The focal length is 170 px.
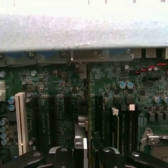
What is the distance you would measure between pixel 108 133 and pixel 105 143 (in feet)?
0.048

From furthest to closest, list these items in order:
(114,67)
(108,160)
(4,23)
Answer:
(114,67) > (108,160) > (4,23)

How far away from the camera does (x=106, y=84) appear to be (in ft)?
0.719

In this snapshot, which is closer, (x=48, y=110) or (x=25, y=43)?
(x=25, y=43)

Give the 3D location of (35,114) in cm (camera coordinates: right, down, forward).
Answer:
(-6.5, 4.1, 21.7)

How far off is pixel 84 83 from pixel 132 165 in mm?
133

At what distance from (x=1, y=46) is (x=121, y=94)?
18.1 centimetres

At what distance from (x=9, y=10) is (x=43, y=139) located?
0.636 ft

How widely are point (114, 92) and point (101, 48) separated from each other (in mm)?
160

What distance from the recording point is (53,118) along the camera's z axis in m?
0.219

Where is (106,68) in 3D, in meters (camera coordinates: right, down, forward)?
(0.029, -0.020, 0.217)

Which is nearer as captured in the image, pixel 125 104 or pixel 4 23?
pixel 4 23

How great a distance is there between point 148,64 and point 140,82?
0.025m

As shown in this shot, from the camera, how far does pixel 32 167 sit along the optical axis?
8.6 centimetres

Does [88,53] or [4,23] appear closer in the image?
[4,23]

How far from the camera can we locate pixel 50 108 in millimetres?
216

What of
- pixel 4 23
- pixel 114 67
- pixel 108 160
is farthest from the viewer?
pixel 114 67

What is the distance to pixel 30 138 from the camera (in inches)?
8.70

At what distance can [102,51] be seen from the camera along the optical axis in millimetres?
105

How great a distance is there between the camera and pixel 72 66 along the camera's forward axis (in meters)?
0.214

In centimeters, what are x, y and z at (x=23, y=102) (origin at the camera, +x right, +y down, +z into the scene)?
(-7.7, 2.4, 20.6)

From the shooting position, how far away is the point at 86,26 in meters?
0.064

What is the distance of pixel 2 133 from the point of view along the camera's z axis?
216 mm
